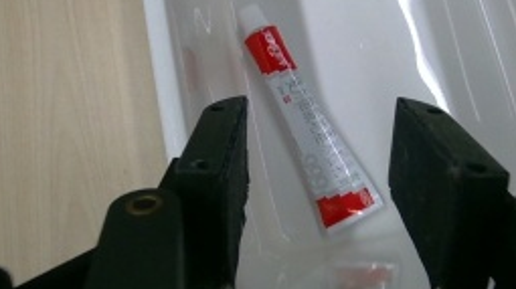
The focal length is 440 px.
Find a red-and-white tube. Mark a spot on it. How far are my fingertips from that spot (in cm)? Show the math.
Where the fingertips would meet: pixel (311, 124), depth: about 11.2 cm
Red-and-white tube: pixel (347, 197), depth: about 24.2 cm
Ahead = object depth - fingertip depth = 24.2 - 11.2 = 13.0 cm
Right of the fingertips: about 3.0 cm
Down from the fingertips: about 4.8 cm
Total distance = sqrt(ahead^2 + right^2 + down^2) = sqrt(13.0^2 + 3.0^2 + 4.8^2) = 14.2 cm
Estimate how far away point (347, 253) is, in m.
0.24
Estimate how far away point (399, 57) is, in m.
0.26
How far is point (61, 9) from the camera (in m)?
0.29
